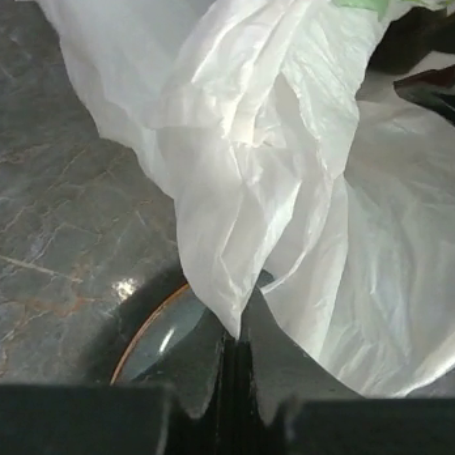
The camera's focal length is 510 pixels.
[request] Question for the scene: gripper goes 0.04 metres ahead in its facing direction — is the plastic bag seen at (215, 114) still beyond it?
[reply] no
